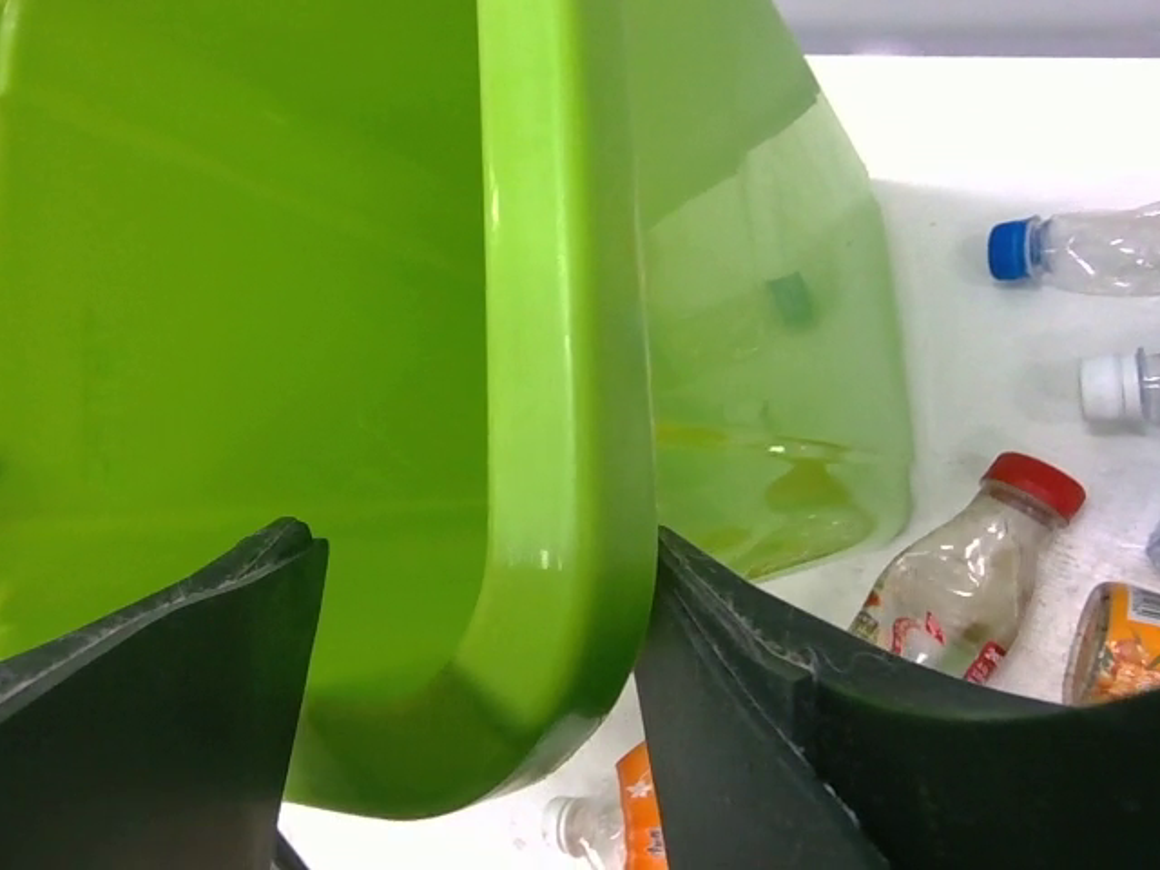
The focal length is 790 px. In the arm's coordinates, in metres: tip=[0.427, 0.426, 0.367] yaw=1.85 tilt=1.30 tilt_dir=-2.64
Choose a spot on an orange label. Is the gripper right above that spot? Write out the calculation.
Orange label: at (1153, 638)
Spot straight below the gripper: (891, 651)
Offset right in the image ≈ 0.107 m
Offset up in the image ≈ -0.006 m
Image right, in the arm's axes = (cos(yaw), sin(yaw)) = (cos(1.85), sin(1.85)) = (-0.276, 0.961)
Image up, in the arm's axes = (-sin(yaw), cos(yaw)) = (-0.961, -0.276)
Move = offset right · image right + offset up · image up = 0.107 · (-0.276, 0.961) + (-0.006) · (-0.961, -0.276) = (-0.024, 0.104) m
New position = tip + move = (0.427, 0.426) + (-0.024, 0.104) = (0.403, 0.530) m
Distance to move = √((-0.024)² + 0.104²) = 0.107 m
Lined up (within 0.02 m)? 0.107 ≥ 0.02, so no
